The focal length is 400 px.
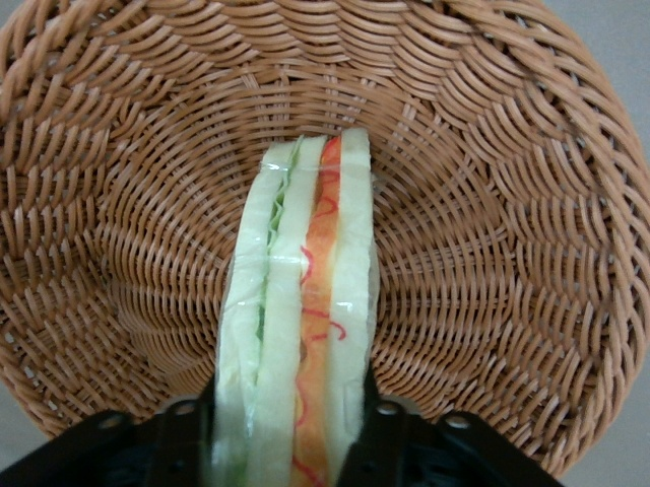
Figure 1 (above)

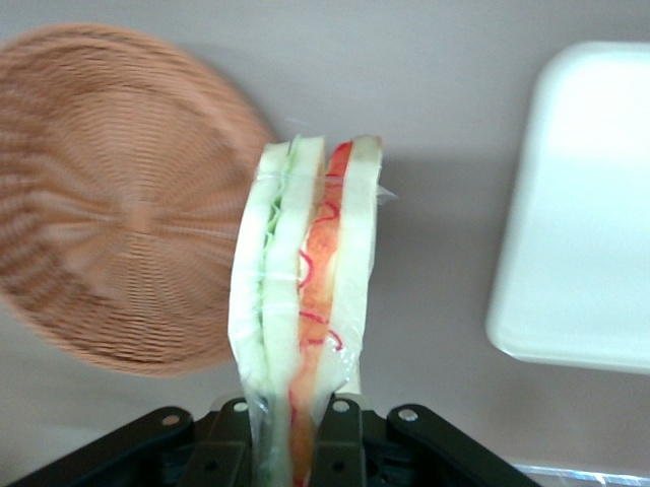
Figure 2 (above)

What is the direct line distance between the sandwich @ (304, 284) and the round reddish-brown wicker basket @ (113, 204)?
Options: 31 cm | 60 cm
31 cm
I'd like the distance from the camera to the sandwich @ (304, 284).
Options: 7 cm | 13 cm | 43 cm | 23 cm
13 cm
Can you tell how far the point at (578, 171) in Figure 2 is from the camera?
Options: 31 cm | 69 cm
31 cm
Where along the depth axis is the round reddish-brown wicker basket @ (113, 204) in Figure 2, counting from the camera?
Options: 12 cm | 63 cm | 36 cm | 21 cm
36 cm
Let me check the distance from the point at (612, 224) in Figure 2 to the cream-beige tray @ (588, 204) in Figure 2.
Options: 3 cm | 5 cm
3 cm
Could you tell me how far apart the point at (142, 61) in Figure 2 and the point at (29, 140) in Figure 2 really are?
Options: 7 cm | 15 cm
15 cm
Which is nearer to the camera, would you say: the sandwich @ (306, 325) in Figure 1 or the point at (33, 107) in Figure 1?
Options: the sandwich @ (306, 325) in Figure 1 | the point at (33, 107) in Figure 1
the sandwich @ (306, 325) in Figure 1
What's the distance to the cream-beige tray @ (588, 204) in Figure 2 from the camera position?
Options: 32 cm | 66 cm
32 cm
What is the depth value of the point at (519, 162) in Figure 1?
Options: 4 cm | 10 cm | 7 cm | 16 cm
16 cm
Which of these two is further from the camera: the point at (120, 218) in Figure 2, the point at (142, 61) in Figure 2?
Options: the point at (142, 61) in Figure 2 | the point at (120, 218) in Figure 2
the point at (120, 218) in Figure 2
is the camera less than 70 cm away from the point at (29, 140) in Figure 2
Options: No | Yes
Yes
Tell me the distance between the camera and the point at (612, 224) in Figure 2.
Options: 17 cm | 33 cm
33 cm
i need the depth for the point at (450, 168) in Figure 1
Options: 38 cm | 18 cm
18 cm
